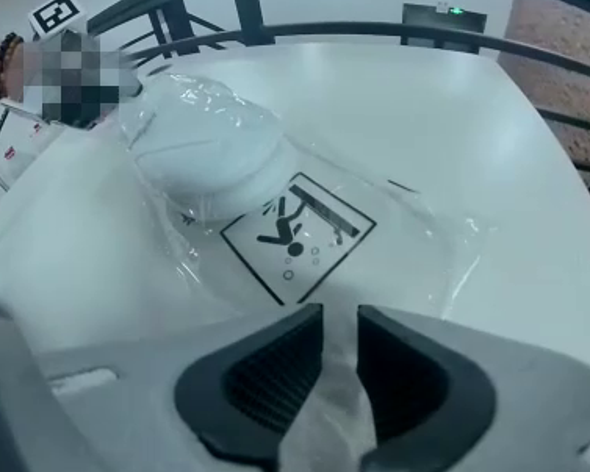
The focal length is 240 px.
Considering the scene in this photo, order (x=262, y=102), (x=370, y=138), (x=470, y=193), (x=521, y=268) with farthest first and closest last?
(x=262, y=102) → (x=370, y=138) → (x=470, y=193) → (x=521, y=268)

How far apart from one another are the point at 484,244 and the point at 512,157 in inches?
4.24

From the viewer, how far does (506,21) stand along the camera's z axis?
253.2cm

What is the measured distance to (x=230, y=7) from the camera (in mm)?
3129

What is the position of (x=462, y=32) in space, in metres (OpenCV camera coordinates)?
(0.402, -0.500, 0.355)

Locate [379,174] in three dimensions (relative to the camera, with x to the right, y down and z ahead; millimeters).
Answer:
(64, -47, 169)

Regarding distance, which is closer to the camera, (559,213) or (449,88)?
(559,213)

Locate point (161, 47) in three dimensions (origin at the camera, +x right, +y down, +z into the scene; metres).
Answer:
(-0.537, -0.666, 0.682)

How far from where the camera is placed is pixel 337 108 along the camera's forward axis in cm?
22.8

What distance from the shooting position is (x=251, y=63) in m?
0.35

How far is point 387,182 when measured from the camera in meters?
0.16

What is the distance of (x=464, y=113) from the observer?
19.1cm

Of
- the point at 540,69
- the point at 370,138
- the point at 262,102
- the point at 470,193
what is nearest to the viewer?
the point at 470,193

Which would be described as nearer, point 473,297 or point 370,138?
point 473,297

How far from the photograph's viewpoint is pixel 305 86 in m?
0.27

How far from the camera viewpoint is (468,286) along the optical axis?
0.374ft

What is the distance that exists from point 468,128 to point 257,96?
0.838 ft

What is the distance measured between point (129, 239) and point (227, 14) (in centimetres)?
520.7

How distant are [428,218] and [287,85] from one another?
0.26 m

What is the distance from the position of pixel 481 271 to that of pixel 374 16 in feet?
20.25

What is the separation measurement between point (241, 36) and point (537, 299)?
876 mm

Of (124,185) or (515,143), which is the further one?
(124,185)

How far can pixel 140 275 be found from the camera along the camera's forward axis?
0.539ft
